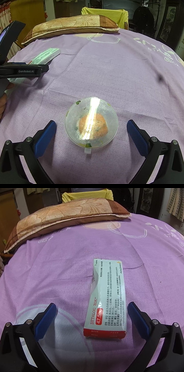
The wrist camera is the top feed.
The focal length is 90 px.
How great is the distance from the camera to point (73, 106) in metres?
0.099

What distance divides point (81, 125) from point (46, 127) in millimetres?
42

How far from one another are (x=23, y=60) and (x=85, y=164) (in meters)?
0.354

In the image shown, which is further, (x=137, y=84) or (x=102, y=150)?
(x=137, y=84)

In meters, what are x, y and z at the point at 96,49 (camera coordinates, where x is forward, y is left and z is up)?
(0.237, -0.012, 0.127)

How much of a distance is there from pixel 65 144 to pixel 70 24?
0.503 meters

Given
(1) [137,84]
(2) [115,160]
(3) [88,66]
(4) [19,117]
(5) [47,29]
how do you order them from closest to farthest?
(2) [115,160] < (4) [19,117] < (1) [137,84] < (3) [88,66] < (5) [47,29]

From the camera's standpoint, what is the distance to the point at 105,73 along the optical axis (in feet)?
0.552

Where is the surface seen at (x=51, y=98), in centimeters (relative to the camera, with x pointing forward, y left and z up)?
(13.3, 6.8, -1.1)

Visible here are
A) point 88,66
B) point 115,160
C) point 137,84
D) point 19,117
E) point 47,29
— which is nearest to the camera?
point 115,160

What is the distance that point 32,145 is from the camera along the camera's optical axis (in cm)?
5.4

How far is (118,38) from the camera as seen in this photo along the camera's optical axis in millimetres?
321

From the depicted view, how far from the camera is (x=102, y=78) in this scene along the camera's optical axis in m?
0.160

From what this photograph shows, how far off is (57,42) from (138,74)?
1.049 ft

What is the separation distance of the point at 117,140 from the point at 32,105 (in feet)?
0.479

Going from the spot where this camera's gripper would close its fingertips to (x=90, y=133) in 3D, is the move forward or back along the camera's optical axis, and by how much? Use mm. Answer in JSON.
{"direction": "back", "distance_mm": 45}

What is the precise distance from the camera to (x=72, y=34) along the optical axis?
0.365 meters

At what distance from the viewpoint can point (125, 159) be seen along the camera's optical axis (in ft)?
0.255

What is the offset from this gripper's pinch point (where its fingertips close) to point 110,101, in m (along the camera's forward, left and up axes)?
(0.003, -0.027, 0.029)

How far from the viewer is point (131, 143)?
0.090 metres

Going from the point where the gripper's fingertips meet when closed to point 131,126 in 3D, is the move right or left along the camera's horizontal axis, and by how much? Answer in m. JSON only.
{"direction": "right", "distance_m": 0.046}

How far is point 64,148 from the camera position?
88mm

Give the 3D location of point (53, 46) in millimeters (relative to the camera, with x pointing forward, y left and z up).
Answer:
(279, 148, 180)

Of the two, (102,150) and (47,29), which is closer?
(102,150)

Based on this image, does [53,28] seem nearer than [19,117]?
No

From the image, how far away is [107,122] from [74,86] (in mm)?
87

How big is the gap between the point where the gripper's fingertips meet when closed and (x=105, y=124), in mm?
43
